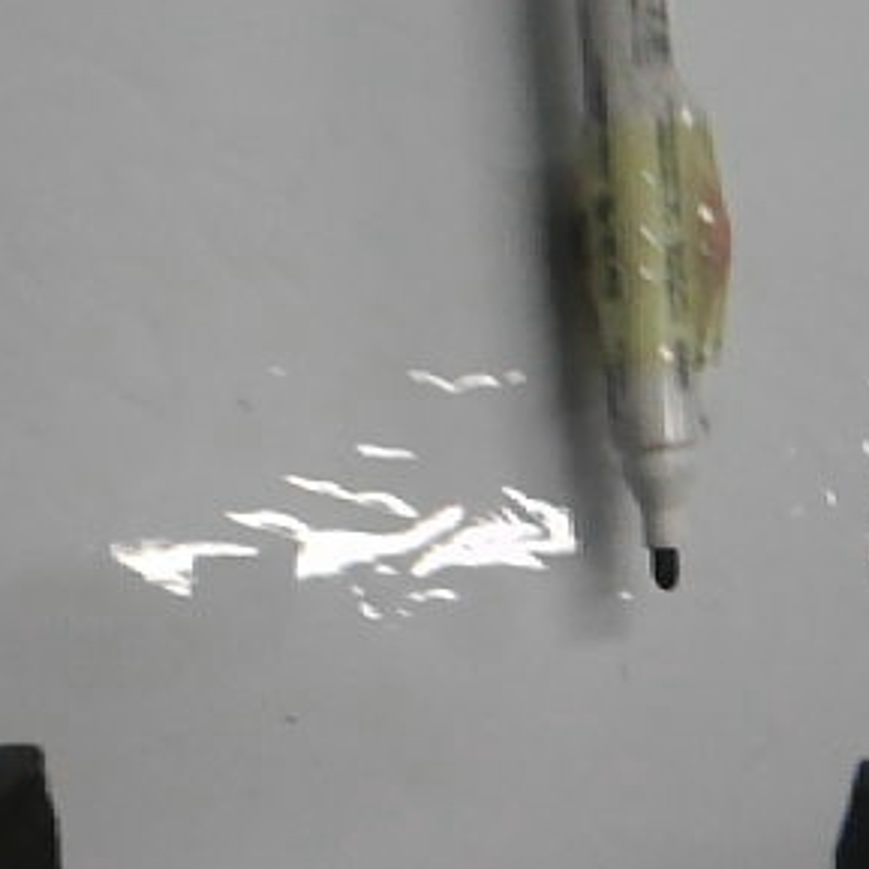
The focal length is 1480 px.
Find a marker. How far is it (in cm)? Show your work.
Pixel: (650, 178)
Edges: (583, 220), (723, 202)
Size in pixels = √((723 − 583)² + (220 − 202)²) = 141 px
Real size ≈ 2.5 cm
Depth = focal length × real size ÷ size in pixels = 1480 × 2.5 ÷ 141 = 26.2 cm
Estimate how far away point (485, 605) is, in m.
0.263
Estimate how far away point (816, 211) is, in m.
0.281
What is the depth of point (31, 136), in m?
0.244
